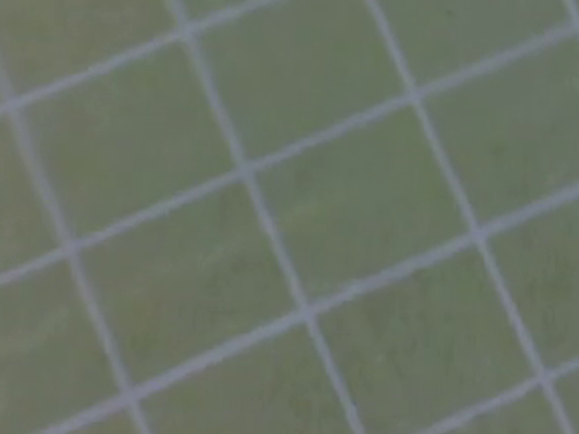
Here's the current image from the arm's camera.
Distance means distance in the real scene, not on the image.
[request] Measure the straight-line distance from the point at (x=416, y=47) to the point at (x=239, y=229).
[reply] 6.6 cm.
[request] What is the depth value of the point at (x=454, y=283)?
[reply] 31.1 cm.
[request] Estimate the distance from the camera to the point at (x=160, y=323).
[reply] 30.8 cm.
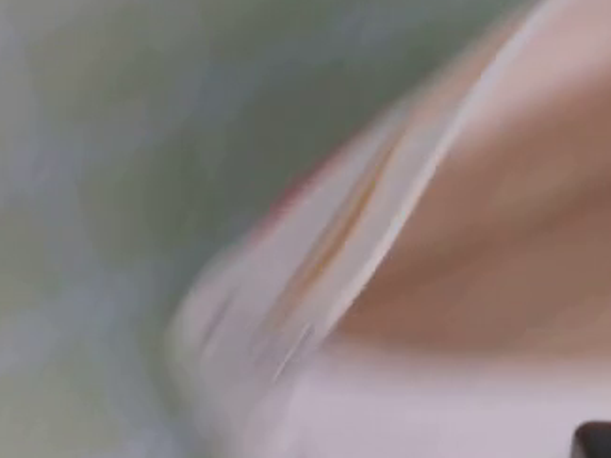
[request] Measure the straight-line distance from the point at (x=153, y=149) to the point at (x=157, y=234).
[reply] 2.4 cm.
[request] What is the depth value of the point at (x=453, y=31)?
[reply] 33.5 cm.
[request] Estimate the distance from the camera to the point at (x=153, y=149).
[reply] 30.9 cm.
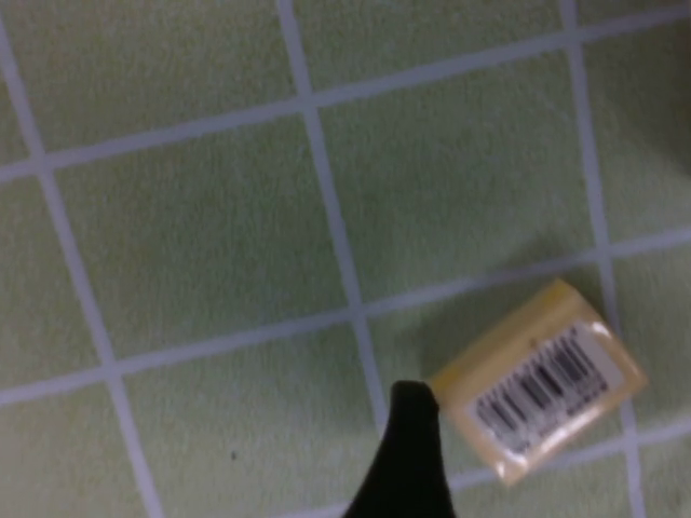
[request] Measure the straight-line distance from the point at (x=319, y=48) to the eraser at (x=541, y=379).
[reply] 7.0 cm.
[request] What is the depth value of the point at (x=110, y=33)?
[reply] 10.7 cm.
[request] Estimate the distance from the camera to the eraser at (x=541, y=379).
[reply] 11.9 cm.
